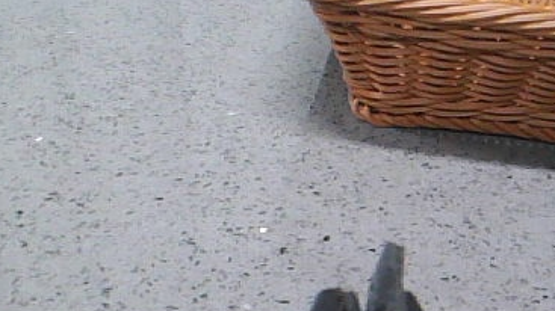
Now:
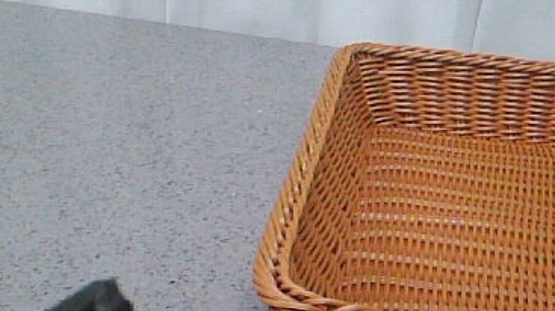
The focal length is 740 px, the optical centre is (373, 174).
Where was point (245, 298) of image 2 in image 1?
[269, 58]
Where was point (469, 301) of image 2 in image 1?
hidden
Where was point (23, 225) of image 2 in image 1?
out of view
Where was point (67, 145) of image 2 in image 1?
out of view
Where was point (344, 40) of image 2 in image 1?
out of view
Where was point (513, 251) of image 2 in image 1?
out of view
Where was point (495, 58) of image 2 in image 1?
out of view
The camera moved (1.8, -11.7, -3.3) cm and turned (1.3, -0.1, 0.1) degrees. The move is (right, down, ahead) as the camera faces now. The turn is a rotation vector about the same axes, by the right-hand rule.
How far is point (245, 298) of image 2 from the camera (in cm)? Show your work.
Same point in image 1: (269, 58)
Lens distortion: small
Corrected for the turn = (269, 58) rotated by (-1.3, 0.1, -0.1) degrees = (270, 75)
Shift in y = 75 − 298 = -223 px
Pixels from centre = 75 − 174 = -99 px
Depth = (focal length × move down − pixels from centre × move ahead) / shift = (740 × (-11.7) − (-99) × (-3.3)) / (-223) = (-8658 − 326.7) / (-223) = -8984.7 / (-223) = 40.3 cm
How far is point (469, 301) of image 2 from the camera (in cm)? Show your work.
Same point in image 1: hidden, so can't triangulate
Estimated depth ≈ 40.7 cm
